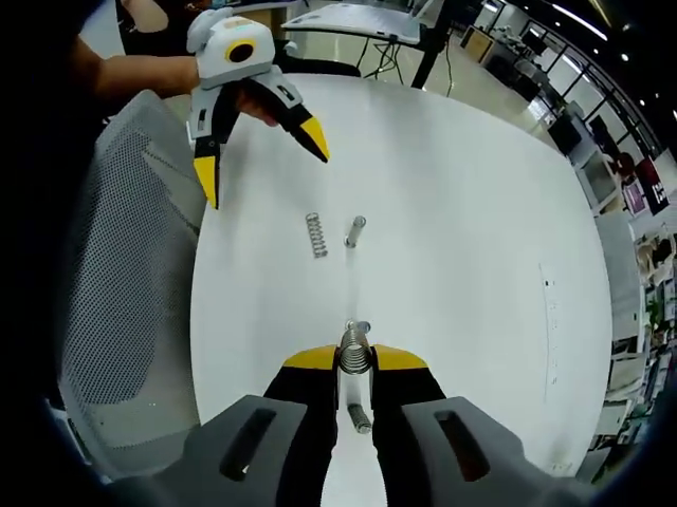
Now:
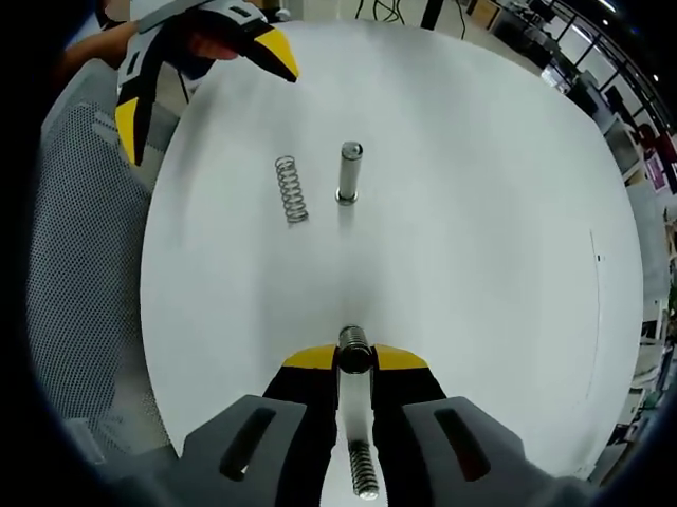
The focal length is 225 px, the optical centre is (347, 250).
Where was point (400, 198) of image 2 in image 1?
[385, 243]
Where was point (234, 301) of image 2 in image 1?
[277, 307]
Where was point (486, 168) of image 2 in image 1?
[447, 219]
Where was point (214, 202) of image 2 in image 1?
[259, 239]
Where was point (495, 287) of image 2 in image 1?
[448, 302]
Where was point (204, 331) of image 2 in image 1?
[253, 327]
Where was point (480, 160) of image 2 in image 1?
[444, 213]
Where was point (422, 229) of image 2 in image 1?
[398, 264]
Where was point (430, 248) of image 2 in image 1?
[402, 276]
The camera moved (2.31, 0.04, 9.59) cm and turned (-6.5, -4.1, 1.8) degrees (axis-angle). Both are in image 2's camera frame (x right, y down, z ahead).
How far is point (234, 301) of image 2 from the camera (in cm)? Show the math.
Match in image 1: (277, 307)
Lens distortion: too large to triangulate
Estimated depth ≈ 14.1 cm
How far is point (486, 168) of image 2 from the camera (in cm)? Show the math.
Match in image 1: (447, 219)
Lens distortion: too large to triangulate
Estimated depth ≈ 18.2 cm
